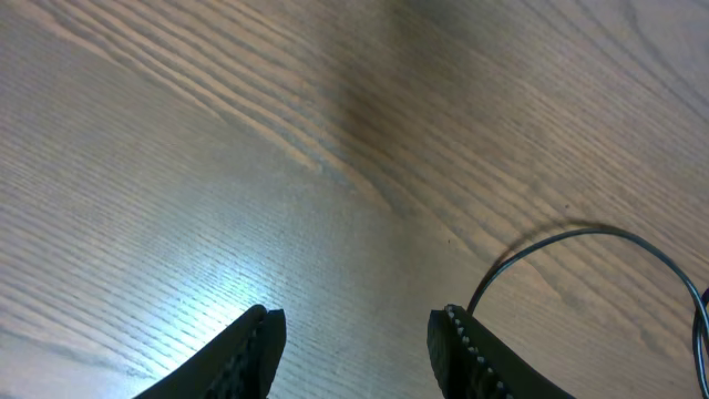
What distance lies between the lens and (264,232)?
259mm

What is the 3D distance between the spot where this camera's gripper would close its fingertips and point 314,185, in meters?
0.177

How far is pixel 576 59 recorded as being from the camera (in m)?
0.290

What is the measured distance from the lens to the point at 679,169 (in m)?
0.304

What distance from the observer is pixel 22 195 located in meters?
0.238

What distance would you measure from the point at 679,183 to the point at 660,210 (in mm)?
29

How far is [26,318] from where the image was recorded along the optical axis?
0.239m

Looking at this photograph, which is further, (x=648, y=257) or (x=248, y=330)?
(x=648, y=257)

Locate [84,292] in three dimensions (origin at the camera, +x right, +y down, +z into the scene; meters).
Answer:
(-0.187, 0.063, 0.244)

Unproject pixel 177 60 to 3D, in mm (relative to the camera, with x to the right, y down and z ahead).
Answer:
(-126, -98, 251)

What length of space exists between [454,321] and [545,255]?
0.248m

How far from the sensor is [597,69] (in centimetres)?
29.3

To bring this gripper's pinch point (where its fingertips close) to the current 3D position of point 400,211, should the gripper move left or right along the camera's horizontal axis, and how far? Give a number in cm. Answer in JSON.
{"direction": "right", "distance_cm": 3.3}

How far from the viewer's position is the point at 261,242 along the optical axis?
259 millimetres

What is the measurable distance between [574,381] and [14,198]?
0.438 m

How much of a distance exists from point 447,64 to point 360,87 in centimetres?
7.0

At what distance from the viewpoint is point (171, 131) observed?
0.821 feet

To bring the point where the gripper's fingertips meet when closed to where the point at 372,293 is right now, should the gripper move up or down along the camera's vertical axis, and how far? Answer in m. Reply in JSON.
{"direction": "down", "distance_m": 0.036}

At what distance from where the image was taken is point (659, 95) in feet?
0.987

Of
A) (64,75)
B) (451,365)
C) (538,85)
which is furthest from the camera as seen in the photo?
(538,85)

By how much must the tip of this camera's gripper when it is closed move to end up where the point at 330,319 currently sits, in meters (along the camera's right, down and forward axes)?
(-0.019, 0.055, 0.171)

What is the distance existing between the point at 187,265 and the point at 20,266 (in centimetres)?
10.7

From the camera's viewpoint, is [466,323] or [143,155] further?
[143,155]

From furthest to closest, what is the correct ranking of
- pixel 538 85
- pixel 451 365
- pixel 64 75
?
pixel 538 85 → pixel 64 75 → pixel 451 365

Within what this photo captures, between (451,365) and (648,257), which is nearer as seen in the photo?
(451,365)

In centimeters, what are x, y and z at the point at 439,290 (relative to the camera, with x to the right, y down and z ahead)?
(6.3, 7.0, 27.7)

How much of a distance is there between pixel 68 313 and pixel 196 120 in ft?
0.517
